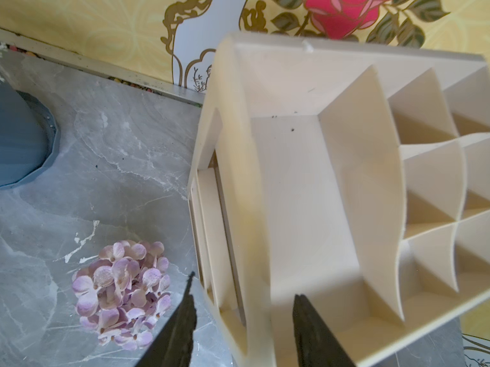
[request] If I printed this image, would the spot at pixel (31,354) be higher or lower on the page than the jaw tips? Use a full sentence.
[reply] The spot at pixel (31,354) is lower in the image.
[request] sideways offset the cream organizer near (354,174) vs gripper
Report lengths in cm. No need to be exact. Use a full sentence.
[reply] The horizontal offset in the image from the tool tip to the cream organizer near (354,174) is 7 cm to the right.
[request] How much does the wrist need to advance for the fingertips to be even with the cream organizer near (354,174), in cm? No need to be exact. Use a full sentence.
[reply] The gripper's remaining advance to be level with the cream organizer near (354,174) is 7 cm.
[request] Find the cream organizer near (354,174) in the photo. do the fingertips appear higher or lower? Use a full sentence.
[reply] In the photo, the fingertips appear lower than the cream organizer near (354,174).
